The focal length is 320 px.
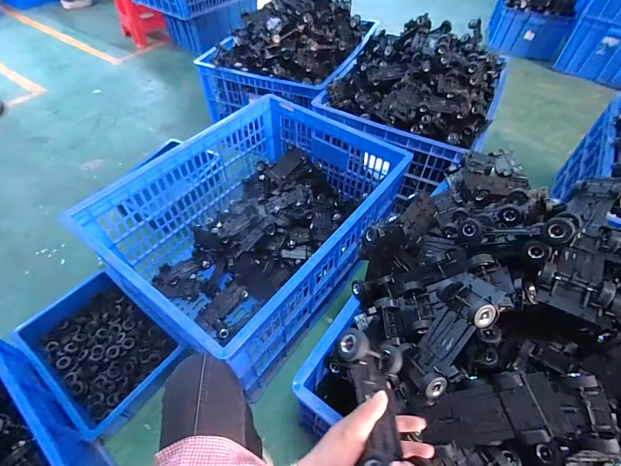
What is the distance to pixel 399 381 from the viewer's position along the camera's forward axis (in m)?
0.556

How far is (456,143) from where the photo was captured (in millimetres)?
1023

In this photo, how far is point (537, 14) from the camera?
200.3 centimetres

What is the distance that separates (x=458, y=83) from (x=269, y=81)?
2.370 ft

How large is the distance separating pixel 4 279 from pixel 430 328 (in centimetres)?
148.7

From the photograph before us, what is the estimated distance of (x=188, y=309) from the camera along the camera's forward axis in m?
1.100

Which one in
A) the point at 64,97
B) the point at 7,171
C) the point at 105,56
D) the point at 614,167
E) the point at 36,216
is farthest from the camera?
the point at 105,56

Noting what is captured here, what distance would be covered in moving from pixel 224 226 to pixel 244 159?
0.300 metres

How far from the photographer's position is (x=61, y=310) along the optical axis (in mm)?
1024

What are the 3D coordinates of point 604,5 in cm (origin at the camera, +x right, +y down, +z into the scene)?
(162.9, -125.8, 176.5)

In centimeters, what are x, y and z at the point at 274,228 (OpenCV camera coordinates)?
(-12.1, -1.5, 106.4)

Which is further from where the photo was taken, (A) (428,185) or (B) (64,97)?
(B) (64,97)

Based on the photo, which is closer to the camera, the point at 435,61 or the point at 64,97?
the point at 435,61

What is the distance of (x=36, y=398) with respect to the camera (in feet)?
2.446

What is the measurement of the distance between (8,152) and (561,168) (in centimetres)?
259.7

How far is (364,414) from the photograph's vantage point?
0.331m

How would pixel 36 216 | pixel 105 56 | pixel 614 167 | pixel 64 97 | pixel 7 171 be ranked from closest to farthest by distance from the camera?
pixel 614 167 → pixel 36 216 → pixel 7 171 → pixel 64 97 → pixel 105 56

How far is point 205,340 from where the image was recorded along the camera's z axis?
628mm

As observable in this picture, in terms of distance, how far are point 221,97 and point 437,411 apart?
146.9 centimetres

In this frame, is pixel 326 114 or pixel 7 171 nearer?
pixel 326 114

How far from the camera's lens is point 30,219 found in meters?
1.330

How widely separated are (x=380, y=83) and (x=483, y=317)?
38.13 inches

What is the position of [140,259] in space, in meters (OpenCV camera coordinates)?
(-0.577, 0.090, 1.079)
